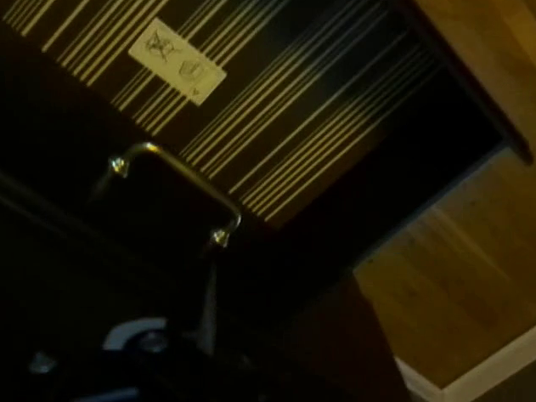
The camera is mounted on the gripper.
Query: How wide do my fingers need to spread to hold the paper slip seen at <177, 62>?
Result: About 5.0 centimetres.
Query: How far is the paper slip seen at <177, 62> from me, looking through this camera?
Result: Around 67.9 centimetres.
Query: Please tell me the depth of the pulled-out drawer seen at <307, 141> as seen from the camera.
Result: The camera is 76.0 centimetres from the pulled-out drawer seen at <307, 141>.
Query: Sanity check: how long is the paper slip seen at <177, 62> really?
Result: I'd guess 9.8 centimetres.
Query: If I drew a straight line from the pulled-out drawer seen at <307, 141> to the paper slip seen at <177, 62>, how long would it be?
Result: Roughly 18.6 centimetres in a straight line.
